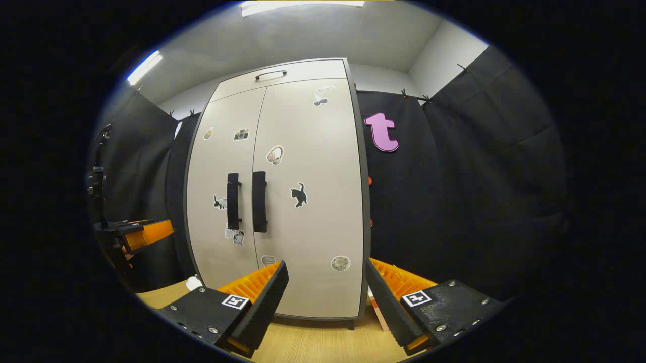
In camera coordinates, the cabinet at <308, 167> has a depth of 0.342 m.
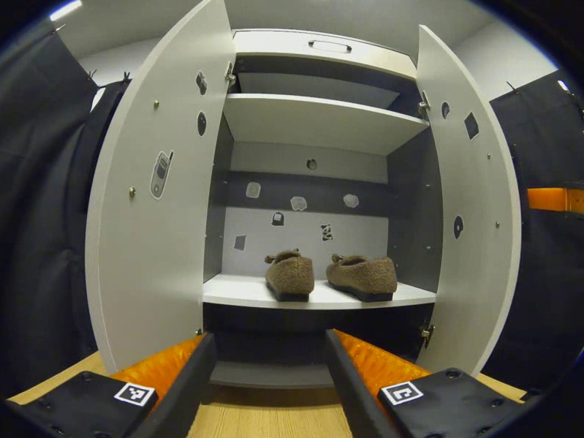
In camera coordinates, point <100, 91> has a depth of 0.796 m.
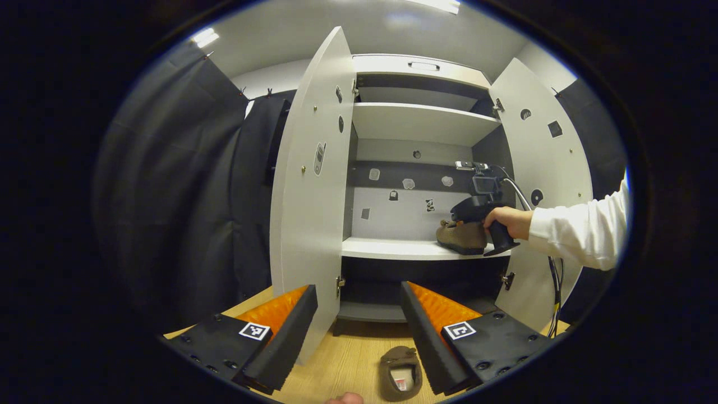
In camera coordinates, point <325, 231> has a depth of 0.294 m.
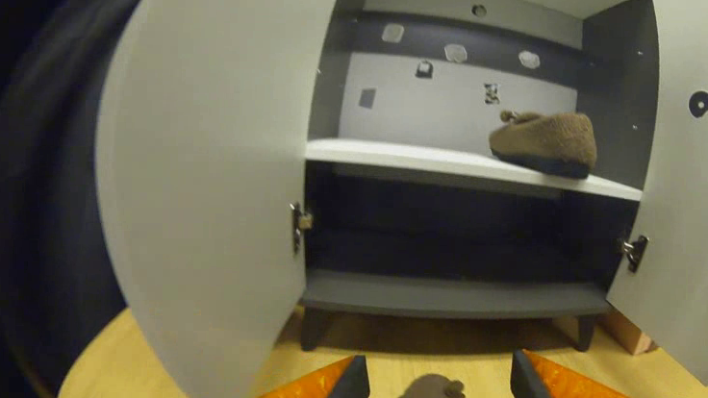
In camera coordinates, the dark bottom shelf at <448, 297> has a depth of 0.381 m.
